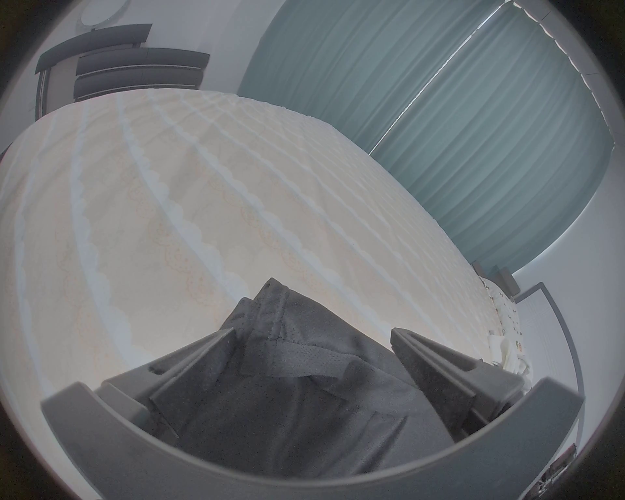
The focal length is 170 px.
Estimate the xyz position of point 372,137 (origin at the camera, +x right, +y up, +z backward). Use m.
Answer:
(0.469, 0.871, -1.119)

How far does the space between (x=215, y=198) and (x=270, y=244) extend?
72 millimetres

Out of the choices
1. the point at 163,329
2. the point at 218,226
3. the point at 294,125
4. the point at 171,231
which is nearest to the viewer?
the point at 163,329

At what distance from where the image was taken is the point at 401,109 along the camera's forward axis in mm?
913

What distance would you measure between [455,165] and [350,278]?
4.629 feet

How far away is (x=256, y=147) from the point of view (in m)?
0.25

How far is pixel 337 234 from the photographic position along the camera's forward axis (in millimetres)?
213

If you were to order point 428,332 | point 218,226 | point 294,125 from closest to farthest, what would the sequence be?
1. point 218,226
2. point 428,332
3. point 294,125

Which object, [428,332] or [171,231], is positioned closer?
[171,231]

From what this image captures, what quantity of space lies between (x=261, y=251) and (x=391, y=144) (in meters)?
1.40

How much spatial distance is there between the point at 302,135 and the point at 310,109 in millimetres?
1193

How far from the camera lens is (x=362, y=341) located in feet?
0.41

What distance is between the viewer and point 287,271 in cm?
14.2

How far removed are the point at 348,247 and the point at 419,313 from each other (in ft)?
0.48

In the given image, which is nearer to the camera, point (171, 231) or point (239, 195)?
point (171, 231)

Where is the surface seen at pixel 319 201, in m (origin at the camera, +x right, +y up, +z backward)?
(0.011, 0.071, -0.241)

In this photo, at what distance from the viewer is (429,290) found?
0.27 meters

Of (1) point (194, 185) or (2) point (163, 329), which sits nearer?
(2) point (163, 329)

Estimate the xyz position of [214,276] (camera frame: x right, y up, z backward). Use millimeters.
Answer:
(-68, -19, -108)

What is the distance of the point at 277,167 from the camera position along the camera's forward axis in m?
0.24

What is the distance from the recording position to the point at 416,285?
25.4 centimetres

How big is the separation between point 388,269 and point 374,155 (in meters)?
1.29

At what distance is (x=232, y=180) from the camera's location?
0.17m
